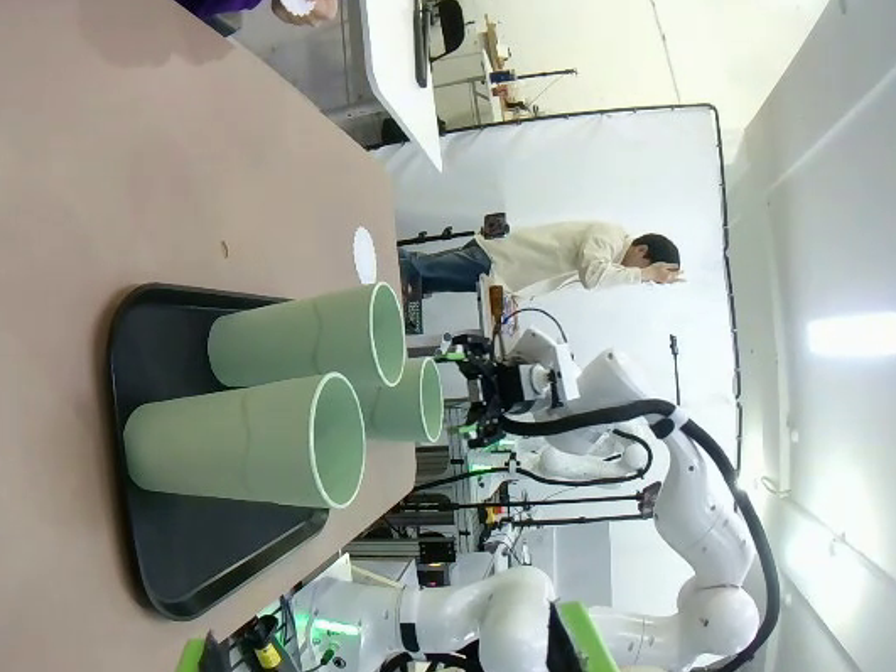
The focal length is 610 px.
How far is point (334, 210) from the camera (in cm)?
87.3
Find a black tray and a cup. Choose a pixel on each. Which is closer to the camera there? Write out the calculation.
Black tray: pixel (199, 547), depth ≈ 50.7 cm
Cup: pixel (286, 443), depth ≈ 35.2 cm
Compare the depths: 35.2 < 50.7
Answer: cup
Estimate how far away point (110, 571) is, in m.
0.391
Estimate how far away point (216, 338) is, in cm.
52.4
